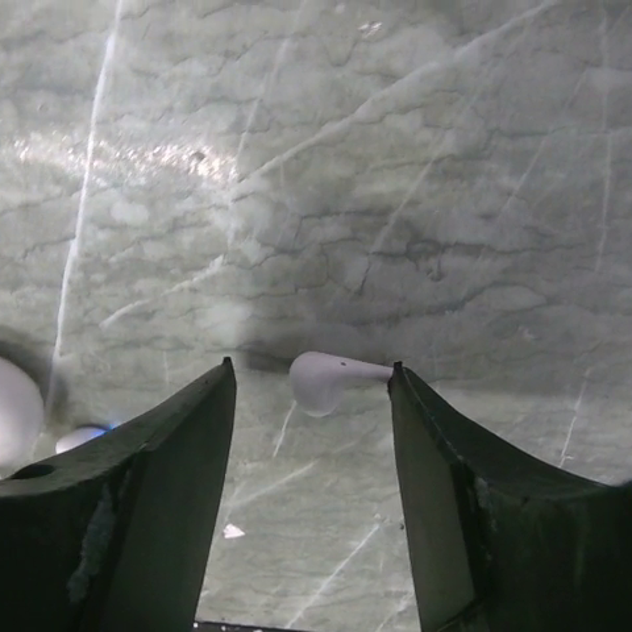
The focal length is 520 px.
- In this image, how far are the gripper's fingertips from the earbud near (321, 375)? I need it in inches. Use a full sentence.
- From the fingertips, the distance to the earbud near (321, 375) comes to 0.3in.
